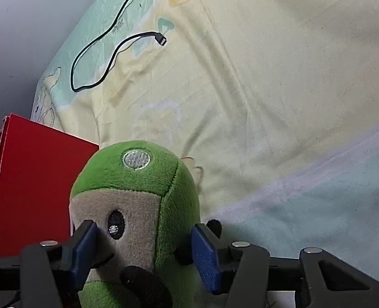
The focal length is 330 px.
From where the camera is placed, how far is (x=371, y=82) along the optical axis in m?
0.185

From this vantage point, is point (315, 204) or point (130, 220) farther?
point (315, 204)

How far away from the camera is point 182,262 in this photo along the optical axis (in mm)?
138

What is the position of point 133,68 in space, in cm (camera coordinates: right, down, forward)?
(-7.1, -11.2, 41.8)

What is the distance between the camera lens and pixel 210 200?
26.0 centimetres

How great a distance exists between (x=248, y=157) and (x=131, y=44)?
283 mm

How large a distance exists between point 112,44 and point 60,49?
0.322 metres

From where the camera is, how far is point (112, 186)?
0.143 meters

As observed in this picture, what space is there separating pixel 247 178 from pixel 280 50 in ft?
0.342

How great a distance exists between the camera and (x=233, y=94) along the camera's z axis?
0.903ft

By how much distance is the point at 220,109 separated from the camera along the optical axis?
0.281m

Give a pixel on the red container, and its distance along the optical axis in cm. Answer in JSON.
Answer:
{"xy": [33, 189], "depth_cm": 30.8}

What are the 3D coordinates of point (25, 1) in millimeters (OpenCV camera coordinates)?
(-362, -348, 627)

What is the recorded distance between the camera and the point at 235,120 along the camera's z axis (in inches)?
10.46

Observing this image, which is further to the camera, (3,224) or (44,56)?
(44,56)

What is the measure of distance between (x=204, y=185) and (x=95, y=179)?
0.135m

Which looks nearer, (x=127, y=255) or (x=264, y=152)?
(x=127, y=255)

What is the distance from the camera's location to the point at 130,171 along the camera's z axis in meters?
0.146
